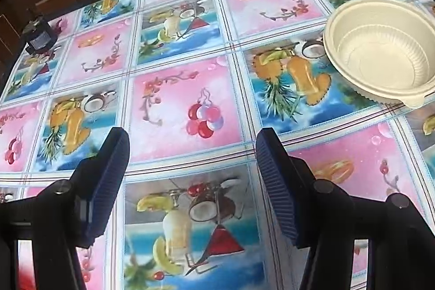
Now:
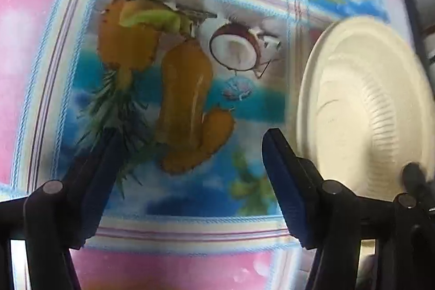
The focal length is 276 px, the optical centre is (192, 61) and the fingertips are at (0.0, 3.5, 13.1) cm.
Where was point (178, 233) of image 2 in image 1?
[330, 128]
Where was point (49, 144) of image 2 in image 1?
[255, 116]
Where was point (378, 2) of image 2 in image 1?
out of view
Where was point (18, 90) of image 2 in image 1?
[231, 104]
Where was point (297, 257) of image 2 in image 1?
[405, 121]
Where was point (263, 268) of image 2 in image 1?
[386, 133]
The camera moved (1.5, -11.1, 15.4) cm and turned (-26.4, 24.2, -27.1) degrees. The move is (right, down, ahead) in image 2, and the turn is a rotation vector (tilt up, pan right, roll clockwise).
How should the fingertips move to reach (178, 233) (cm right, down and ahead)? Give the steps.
Same point in image 1: (330, 128)
Lens distortion: noticeable, but triangulation still works here
Without the rotation = (330, 128) rotated by (26.4, -24.2, 27.1) degrees = (192, 24)
Disparity in y = 24 - 233 = -209 px
Pixels from centre = 24 - 61 = -37 px
Depth = (focal length * move down - pixels from centre * move ahead) / disparity = (276 * (-11.1) - (-37) * 15.4) / (-209) = (-3063.6 - (-569.8)) / (-209) = -2493.8 / (-209) = 11.9 cm
Right of the camera ~ -0.7 cm
Down from the camera ~ 8.6 cm
From the fingertips = (right, down, depth) - fingertips = (-0.7, 8.6, 11.9) - (0.0, 3.5, 13.1) = (-0.7, 5.1, -1.2) cm
If I closed now, would that point be between the fingertips? no
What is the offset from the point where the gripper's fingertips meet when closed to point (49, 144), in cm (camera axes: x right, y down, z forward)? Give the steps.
Same point in image 1: (255, 116)
Lens distortion: noticeable, but triangulation still works here
Without the rotation = (255, 116) rotated by (26.4, -24.2, 27.1) degrees = (137, -16)
Disparity in y = -16 - 144 = -160 px
Pixels from centre = -16 - 61 = -77 px
Depth = (focal length * move down - pixels from centre * move ahead) / disparity = (276 * (-11.1) - (-77) * 15.4) / (-160) = (-3063.6 - (-1185.8)) / (-160) = -1877.8 / (-160) = 11.7 cm
Right of the camera ~ -7.0 cm
Down from the camera ~ 4.0 cm
From the fingertips = (right, down, depth) - fingertips = (-7.0, 4.0, 11.7) - (0.0, 3.5, 13.1) = (-7.0, 0.5, -1.4) cm
If I closed now, would that point be between the fingertips? no
